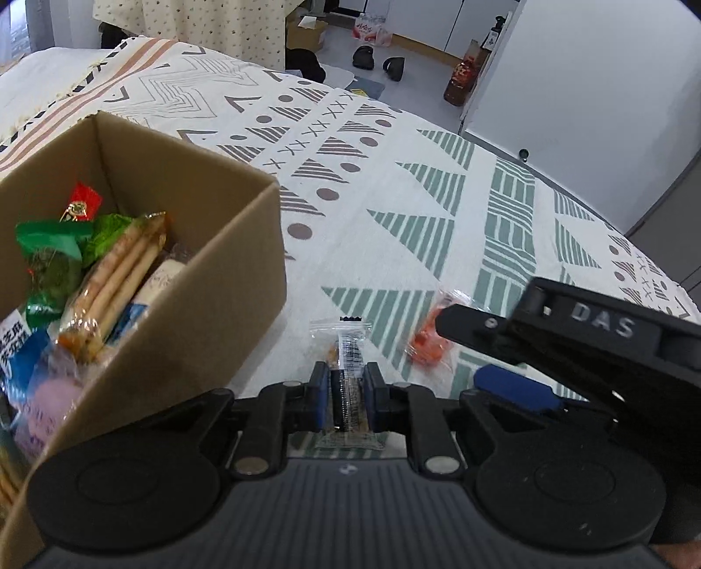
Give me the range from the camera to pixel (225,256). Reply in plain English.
Around 100 millimetres.
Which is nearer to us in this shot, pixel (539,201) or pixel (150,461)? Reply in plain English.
Should be pixel (150,461).
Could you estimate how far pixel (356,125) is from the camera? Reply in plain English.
It's roughly 324 millimetres from the lens.
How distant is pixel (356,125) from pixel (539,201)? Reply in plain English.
Around 225 millimetres, point to point.
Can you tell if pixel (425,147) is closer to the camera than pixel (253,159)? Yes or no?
No
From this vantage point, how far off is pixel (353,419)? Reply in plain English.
128 millimetres from the camera.
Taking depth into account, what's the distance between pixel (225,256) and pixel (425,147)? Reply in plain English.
About 299 millimetres.
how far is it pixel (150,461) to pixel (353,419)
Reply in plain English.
It's about 89 millimetres.
